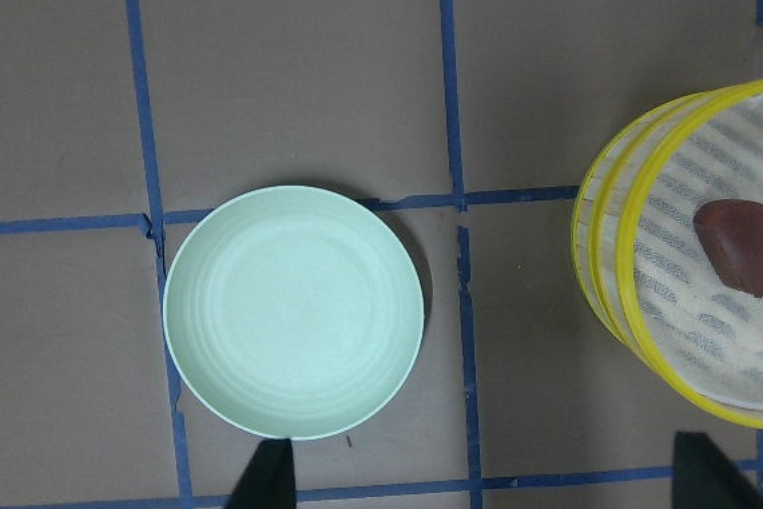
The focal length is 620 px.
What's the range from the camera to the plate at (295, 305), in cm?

50.0 cm

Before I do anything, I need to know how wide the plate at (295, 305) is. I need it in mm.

199 mm

